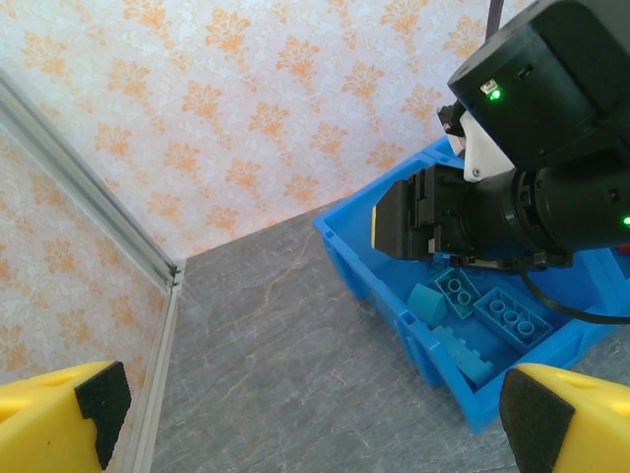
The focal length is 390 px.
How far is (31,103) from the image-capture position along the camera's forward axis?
0.51 m

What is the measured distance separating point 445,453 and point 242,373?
0.778ft

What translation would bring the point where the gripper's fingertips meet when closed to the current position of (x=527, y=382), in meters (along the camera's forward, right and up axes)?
(-0.010, 0.046, 0.003)

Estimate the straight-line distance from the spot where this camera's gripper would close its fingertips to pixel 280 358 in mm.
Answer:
379

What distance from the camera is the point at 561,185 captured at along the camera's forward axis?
196 mm

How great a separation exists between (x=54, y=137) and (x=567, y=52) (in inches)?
23.53

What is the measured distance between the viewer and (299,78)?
20.55 inches

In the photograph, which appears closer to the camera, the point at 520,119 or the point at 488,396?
the point at 520,119

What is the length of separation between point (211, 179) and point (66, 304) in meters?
0.26

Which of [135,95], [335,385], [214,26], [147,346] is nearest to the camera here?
[335,385]

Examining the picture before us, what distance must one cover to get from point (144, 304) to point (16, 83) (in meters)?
0.36

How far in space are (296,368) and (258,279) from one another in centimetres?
16.7

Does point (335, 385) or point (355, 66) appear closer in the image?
point (335, 385)

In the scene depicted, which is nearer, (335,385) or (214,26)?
(335,385)

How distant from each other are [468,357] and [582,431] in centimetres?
29.4

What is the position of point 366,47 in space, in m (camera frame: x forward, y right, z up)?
(0.505, 0.074, 0.249)

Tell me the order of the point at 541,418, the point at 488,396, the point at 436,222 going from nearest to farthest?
the point at 541,418 < the point at 436,222 < the point at 488,396

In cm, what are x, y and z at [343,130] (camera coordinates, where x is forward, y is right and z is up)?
(57.5, 4.9, 15.9)

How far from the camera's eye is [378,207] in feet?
1.03

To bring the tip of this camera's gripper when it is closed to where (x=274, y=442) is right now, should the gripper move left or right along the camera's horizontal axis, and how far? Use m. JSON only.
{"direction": "left", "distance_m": 0.037}

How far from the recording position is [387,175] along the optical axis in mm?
437

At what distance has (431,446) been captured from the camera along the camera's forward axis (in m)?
0.33

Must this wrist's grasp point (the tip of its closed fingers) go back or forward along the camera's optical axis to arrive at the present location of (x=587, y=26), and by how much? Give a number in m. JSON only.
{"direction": "forward", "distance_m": 0.051}

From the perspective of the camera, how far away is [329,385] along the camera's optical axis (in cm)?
40.8

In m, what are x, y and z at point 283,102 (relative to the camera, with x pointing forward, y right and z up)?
(0.541, -0.038, 0.188)

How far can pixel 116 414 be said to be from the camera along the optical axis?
0.09 m

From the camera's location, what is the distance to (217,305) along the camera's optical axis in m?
0.56
